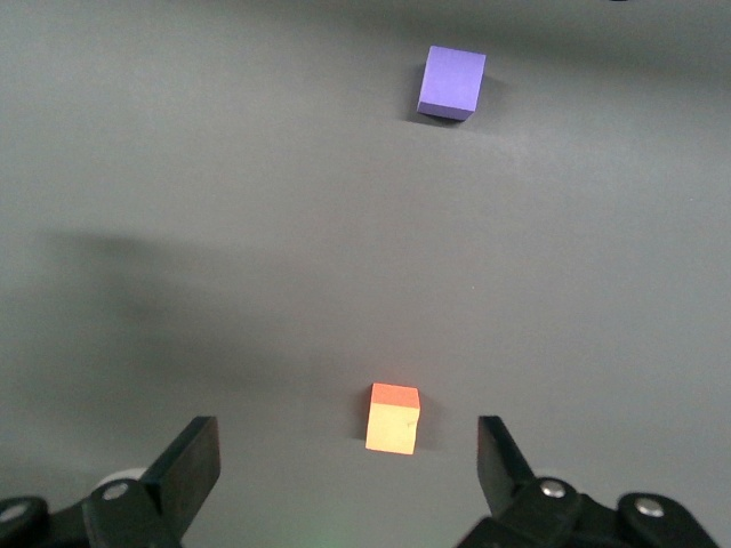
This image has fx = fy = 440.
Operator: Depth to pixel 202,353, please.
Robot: about 59.8 cm
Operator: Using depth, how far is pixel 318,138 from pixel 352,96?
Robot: about 6.6 cm
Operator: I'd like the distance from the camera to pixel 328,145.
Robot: about 54.7 cm
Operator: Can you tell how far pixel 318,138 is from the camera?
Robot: about 54.7 cm
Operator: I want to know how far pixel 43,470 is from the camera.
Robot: about 63.5 cm
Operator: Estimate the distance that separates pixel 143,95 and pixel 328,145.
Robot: about 24.0 cm
